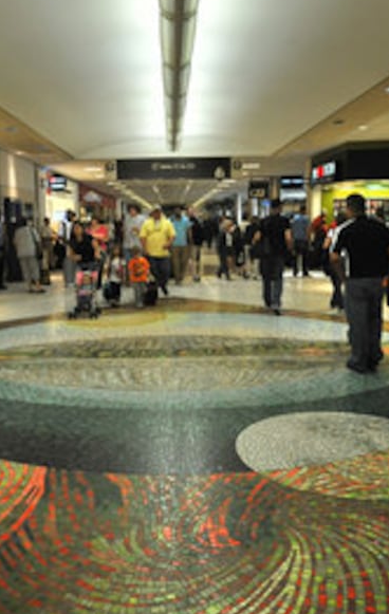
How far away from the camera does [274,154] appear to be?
15964mm

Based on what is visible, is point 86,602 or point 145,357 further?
point 145,357

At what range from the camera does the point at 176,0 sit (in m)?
4.47

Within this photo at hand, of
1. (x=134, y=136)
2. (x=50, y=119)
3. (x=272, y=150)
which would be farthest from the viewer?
(x=272, y=150)

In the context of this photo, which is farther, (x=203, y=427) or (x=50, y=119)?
(x=50, y=119)

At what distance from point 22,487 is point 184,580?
3.72 ft

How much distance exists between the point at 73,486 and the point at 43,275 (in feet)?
38.4

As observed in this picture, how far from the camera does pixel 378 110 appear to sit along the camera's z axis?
9915 mm

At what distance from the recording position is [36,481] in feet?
9.61

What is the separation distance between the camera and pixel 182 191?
99.7 feet

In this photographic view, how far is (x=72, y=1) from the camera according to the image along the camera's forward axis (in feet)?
16.1

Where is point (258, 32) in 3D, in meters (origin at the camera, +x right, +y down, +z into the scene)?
(0.69, -3.02, 5.95)

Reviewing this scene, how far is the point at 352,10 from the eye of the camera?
529 cm

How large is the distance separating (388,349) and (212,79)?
4544 mm

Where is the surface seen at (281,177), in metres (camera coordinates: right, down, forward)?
(3.44, -5.19, 21.82)

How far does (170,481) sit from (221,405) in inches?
52.5

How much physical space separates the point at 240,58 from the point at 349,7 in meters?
1.91

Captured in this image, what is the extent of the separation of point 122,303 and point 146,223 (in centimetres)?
161

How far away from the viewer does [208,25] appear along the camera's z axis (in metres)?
5.74

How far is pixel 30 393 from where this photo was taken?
14.9ft

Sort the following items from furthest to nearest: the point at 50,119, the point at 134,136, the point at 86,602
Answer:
1. the point at 134,136
2. the point at 50,119
3. the point at 86,602

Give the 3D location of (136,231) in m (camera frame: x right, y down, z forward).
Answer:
(-1.22, -1.58, 11.34)

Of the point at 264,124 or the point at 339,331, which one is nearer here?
the point at 339,331
